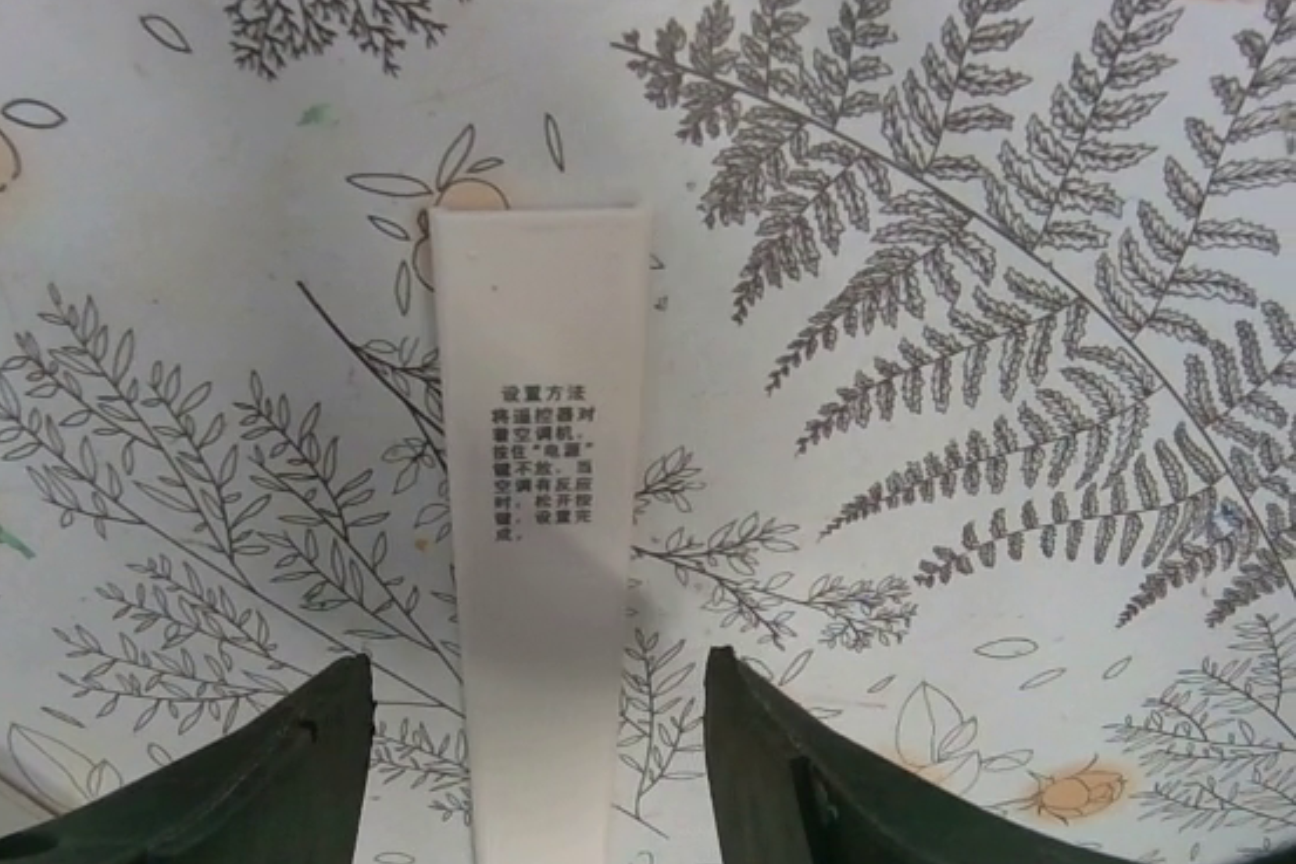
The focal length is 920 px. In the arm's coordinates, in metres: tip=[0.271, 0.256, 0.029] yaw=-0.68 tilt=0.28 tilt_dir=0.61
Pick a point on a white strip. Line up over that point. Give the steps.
White strip: at (542, 291)
Where the gripper would land: (532, 618)
Error right in the image ≈ 0.001 m
Error up in the image ≈ 0.059 m
Image right, in the arm's axes = (cos(yaw), sin(yaw)) = (cos(-0.68), sin(-0.68)) = (0.778, -0.629)
Image up, in the arm's axes = (-sin(yaw), cos(yaw)) = (0.629, 0.778)
Move = error right * image right + error up * image up = 0.001 * (0.778, -0.629) + 0.059 * (0.629, 0.778) = (0.038, 0.045) m
Target = tip + move = (0.271, 0.256) + (0.038, 0.045) = (0.309, 0.301) m
Distance to move = sqrt(0.038^2 + 0.045^2) = 0.059 m
Already lined up (within 0.02 m)? 0.059 >= 0.02, so no
